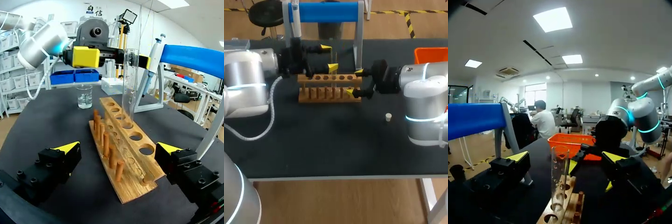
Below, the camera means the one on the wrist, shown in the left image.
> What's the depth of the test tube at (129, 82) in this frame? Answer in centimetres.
About 14.6 centimetres.
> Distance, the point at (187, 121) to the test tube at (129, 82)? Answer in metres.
About 0.350 metres.
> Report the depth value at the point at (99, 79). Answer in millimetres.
About 1855 millimetres.
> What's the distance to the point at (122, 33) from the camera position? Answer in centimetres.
About 138.2 centimetres.
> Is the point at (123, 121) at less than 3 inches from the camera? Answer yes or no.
No.
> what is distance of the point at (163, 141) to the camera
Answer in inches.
About 10.3 inches.
